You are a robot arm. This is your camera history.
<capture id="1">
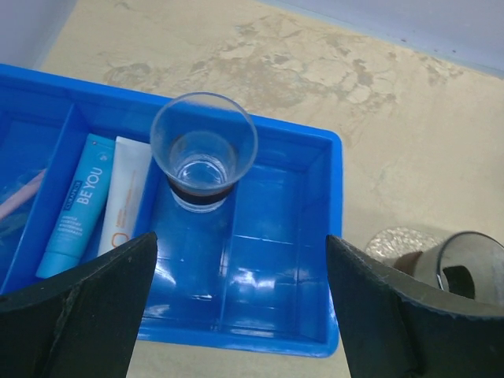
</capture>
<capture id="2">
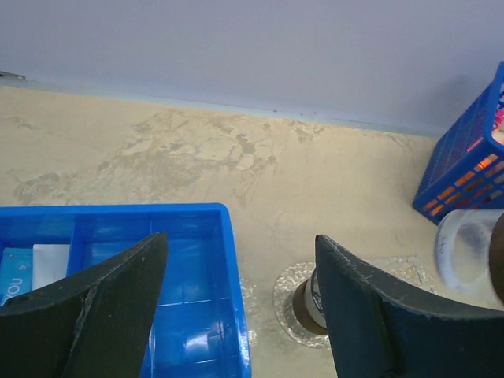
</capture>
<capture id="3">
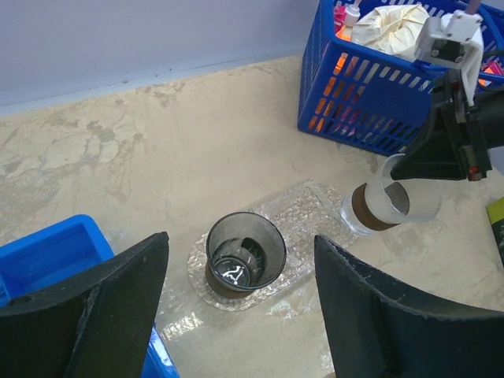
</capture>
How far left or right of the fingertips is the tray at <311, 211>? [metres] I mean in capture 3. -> right by 0.096
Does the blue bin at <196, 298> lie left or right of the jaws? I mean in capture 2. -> left
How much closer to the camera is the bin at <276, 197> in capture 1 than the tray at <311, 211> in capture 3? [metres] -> 0.136
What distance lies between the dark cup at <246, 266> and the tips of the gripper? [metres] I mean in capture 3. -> 0.243
